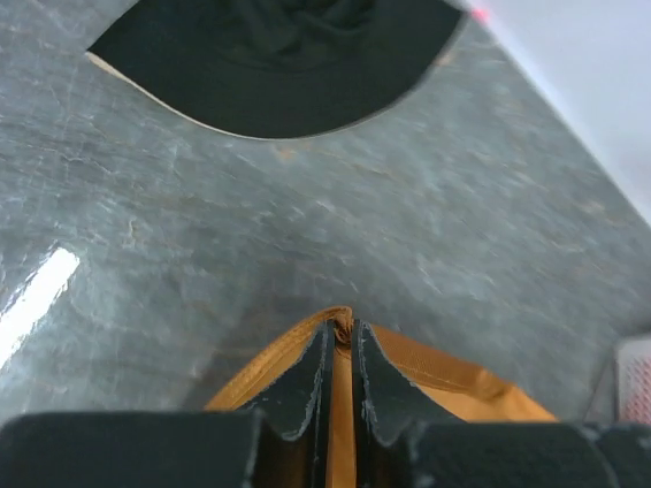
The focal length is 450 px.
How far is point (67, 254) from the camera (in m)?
0.321
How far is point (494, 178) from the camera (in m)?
0.496
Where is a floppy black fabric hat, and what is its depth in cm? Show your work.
Position in the image: (285, 58)
Edge pixels: (107, 69), (428, 69)
Size in the image = 428 - 107 = 321 px
Real size ≈ 27.1 cm
Distance = focal length * real size / size in the image = 450 * 27.1 / 321 = 38.0 cm
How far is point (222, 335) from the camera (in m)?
0.368
